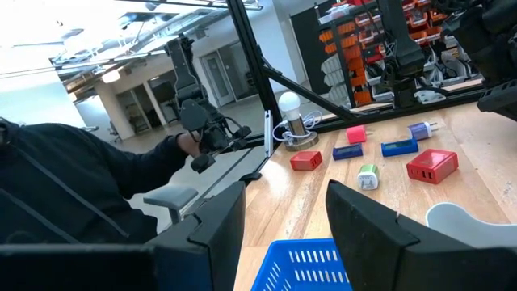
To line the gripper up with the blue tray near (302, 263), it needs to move 1.4 inches to the right.
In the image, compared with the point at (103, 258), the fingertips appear higher.
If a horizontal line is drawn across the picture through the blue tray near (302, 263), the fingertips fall above it.
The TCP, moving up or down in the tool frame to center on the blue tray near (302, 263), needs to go 6.5 inches down.
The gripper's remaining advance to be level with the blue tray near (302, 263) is 5.1 inches.
